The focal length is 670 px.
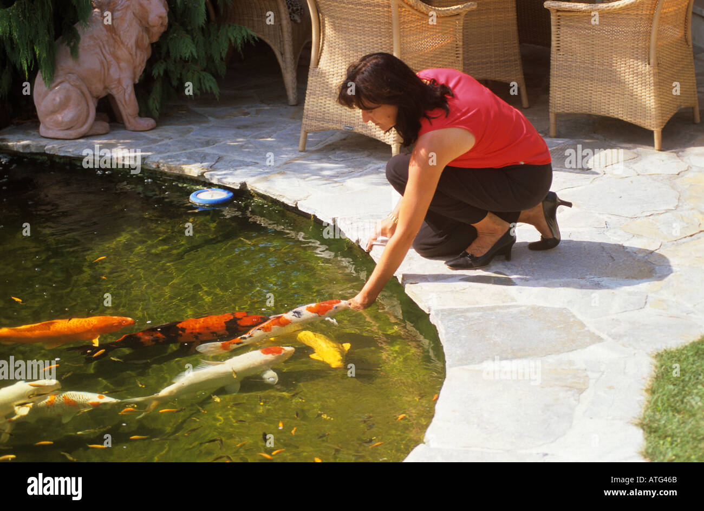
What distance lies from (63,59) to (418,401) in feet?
15.0

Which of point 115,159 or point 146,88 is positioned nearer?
point 115,159

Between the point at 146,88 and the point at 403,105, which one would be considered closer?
the point at 403,105

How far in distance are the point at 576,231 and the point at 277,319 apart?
1.78 meters

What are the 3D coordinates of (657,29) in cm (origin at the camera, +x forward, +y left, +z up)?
(460, -208, 154)

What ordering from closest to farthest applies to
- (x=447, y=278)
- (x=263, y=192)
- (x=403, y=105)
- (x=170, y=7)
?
(x=403, y=105)
(x=447, y=278)
(x=263, y=192)
(x=170, y=7)

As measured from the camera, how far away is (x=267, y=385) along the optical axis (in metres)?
2.82

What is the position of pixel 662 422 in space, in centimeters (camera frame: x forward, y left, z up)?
(220, -101, -54)

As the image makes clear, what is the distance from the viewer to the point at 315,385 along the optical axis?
2.82 m

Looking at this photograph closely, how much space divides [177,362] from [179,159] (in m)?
2.63

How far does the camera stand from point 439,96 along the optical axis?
2.83m

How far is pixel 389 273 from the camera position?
2.88m

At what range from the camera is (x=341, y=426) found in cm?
256

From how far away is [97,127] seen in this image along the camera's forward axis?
5883 mm

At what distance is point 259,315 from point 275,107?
3.83 m

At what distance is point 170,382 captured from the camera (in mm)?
2869

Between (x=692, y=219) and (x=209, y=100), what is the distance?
490 cm

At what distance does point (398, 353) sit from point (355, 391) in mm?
342

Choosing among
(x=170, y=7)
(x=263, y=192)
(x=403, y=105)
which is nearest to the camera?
(x=403, y=105)

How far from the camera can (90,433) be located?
2.62m

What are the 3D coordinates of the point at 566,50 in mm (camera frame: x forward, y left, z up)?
(5016, -1596, 1526)

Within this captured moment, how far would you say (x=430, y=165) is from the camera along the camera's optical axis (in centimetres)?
276
